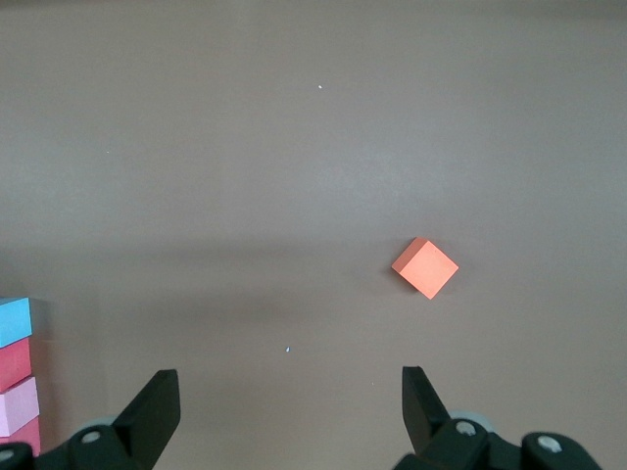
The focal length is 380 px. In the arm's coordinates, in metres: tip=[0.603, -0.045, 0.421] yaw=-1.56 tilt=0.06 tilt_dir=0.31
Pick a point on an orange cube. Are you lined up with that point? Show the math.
Orange cube: at (423, 264)
Spot straight below the gripper: (311, 260)
Gap right in the image ~ 0.157 m
Gap up in the image ~ -0.001 m
Image right, in the arm's axes = (cos(yaw), sin(yaw)) = (cos(-1.56), sin(-1.56)) = (0.011, -1.000)
Image up, in the arm's axes = (-sin(yaw), cos(yaw)) = (1.000, 0.011)
Move = gap right * image right + gap up * image up = 0.157 * (0.011, -1.000) + (-0.001) * (1.000, 0.011) = (0.001, -0.157) m
New position = tip + move = (0.603, -0.045) + (0.001, -0.157) = (0.604, -0.202) m
Distance to move = sqrt(0.001**2 + (-0.157)**2) = 0.157 m
Lined up (within 0.02 m)? 0.157 >= 0.02, so no
